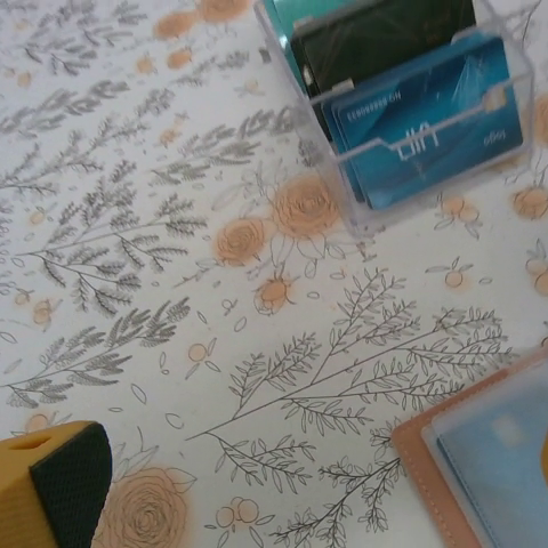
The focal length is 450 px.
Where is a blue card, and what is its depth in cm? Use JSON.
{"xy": [445, 82], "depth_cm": 21.2}
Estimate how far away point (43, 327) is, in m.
0.250
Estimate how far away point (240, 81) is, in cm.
29.9
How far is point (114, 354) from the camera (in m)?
0.235
